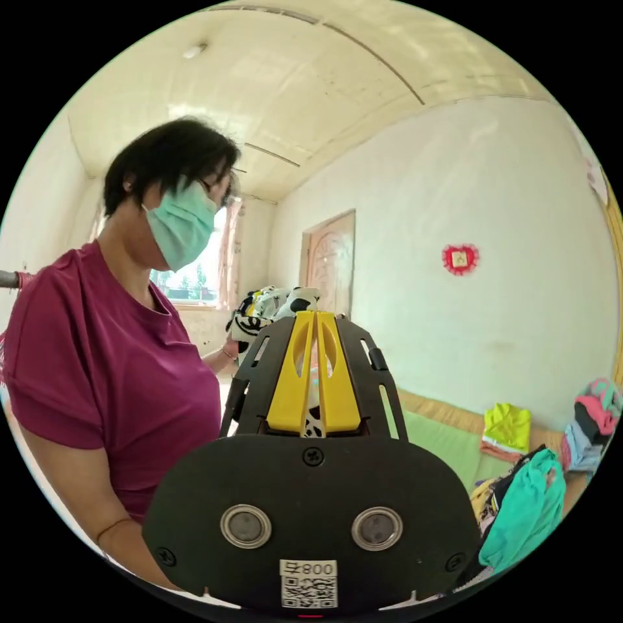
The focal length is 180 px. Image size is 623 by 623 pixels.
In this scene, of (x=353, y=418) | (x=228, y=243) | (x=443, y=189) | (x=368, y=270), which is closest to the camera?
(x=353, y=418)

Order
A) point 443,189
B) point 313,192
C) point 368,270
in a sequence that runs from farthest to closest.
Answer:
point 313,192 → point 368,270 → point 443,189

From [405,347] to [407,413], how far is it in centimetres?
51.3

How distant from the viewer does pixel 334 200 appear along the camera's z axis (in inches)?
76.17

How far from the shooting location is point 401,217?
1.285 meters

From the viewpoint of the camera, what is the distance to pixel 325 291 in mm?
2183

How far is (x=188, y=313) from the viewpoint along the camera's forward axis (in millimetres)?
2594

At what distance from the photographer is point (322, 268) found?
2.211 meters

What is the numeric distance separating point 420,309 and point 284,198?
309.6 cm

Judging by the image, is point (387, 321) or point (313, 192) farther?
point (313, 192)

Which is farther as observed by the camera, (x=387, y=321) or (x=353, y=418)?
(x=387, y=321)

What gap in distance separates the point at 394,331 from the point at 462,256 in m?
0.762

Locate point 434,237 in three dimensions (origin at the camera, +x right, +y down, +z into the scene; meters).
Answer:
(0.898, -0.570, 1.083)

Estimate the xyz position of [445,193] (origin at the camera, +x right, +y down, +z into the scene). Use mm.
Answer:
(1000, -918, 948)

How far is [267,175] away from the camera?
2.305 meters

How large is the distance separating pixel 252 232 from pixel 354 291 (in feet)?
7.806

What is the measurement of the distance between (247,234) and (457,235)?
3.142 meters

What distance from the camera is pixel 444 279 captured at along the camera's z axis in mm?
1045

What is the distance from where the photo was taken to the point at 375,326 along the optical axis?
1.523m

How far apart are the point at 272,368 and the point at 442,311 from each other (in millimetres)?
1342

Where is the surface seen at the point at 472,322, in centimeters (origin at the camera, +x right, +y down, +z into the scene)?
(102.3, 4.8, 88.4)

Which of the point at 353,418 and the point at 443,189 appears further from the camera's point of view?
the point at 443,189

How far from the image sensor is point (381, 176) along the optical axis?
4.544 feet
